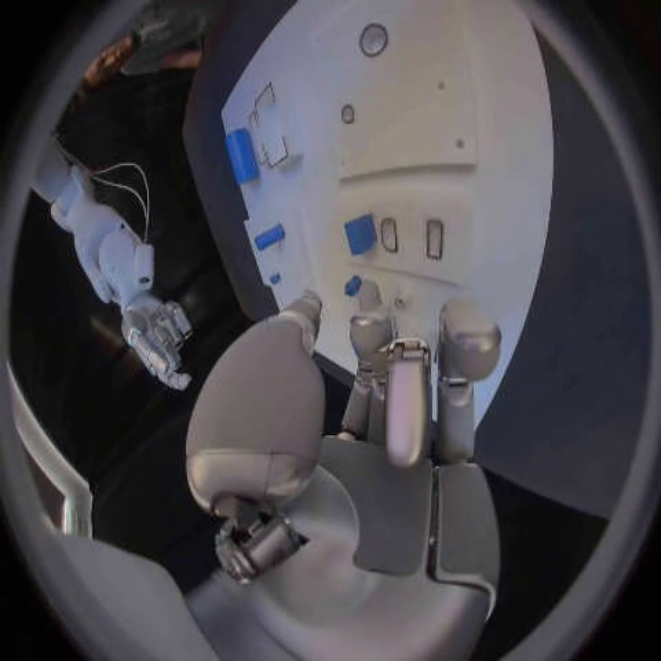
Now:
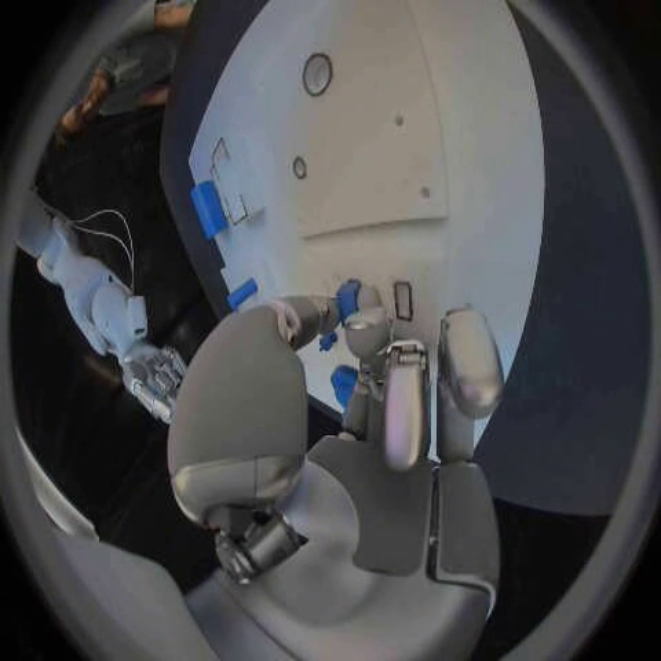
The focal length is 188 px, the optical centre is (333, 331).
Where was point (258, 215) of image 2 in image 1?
[296, 160]
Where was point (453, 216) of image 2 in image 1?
[481, 167]
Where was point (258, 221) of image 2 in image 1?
[295, 166]
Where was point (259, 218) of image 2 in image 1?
[296, 163]
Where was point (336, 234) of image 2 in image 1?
[376, 177]
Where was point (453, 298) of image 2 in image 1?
[479, 239]
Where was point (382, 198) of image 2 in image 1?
[422, 145]
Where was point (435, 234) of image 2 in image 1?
[465, 181]
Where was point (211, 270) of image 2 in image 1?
[229, 224]
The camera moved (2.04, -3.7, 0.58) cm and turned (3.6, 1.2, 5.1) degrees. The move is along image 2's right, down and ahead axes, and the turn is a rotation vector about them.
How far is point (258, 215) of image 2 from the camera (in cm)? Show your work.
In image 1: (296, 160)
Lens distortion: too large to triangulate
Depth by eye: about 17.0 cm
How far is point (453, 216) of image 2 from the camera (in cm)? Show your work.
In image 1: (481, 167)
Lens distortion: too large to triangulate
Depth by eye: about 8.0 cm
